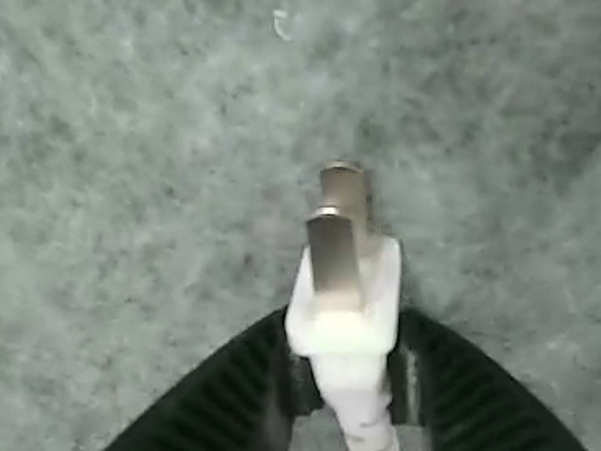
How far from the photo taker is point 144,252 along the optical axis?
0.408 ft

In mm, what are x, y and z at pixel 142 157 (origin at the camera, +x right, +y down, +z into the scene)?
(-24, -10, 116)

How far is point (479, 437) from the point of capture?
9.3cm

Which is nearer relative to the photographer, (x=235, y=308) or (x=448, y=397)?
(x=448, y=397)

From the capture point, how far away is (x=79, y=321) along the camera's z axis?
0.134m

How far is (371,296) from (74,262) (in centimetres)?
5.3

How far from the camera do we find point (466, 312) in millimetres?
115

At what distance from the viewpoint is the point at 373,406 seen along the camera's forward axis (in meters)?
0.113

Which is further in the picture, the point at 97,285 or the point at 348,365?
the point at 97,285

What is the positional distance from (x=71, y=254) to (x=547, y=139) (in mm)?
79

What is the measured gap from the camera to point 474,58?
96 millimetres

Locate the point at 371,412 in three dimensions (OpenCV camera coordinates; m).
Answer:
(0.011, 0.029, 0.114)

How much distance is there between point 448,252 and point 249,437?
0.129 ft

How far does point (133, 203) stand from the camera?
0.120 m

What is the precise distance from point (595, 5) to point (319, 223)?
0.045 metres

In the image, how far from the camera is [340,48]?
100 mm

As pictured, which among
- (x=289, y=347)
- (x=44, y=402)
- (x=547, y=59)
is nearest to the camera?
(x=547, y=59)

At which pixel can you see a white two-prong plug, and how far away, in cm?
(340, 281), 10.1 cm
